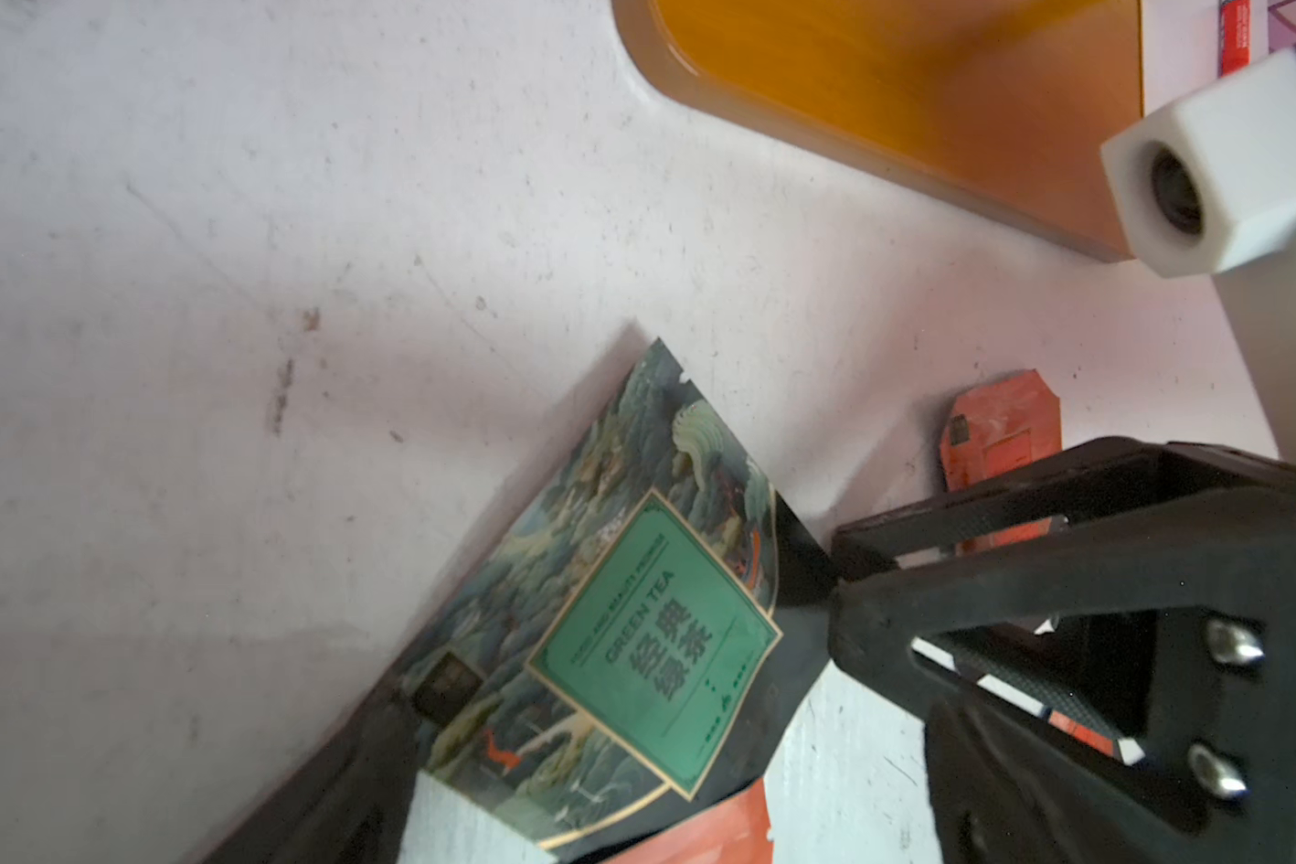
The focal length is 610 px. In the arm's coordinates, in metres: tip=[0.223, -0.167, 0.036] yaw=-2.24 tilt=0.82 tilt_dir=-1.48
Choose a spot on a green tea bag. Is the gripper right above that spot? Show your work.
Green tea bag: pixel (644, 632)
Spot straight below the gripper: (596, 682)
Offset right in the image ≈ 0.011 m
Offset up in the image ≈ 0.006 m
Image right, in the arm's axes = (cos(yaw), sin(yaw)) = (cos(-2.24), sin(-2.24)) = (-0.620, -0.784)
Image up, in the arm's axes = (-sin(yaw), cos(yaw)) = (0.784, -0.620)
Move = offset right × image right + offset up × image up = 0.011 × (-0.620, -0.784) + 0.006 × (0.784, -0.620) = (-0.002, -0.012) m
New position = tip + move = (0.223, -0.167) + (-0.002, -0.012) = (0.221, -0.179) m
Length of the move = √((-0.002)² + (-0.012)²) = 0.012 m
Lined up (within 0.02 m)? 0.012 < 0.02, so yes
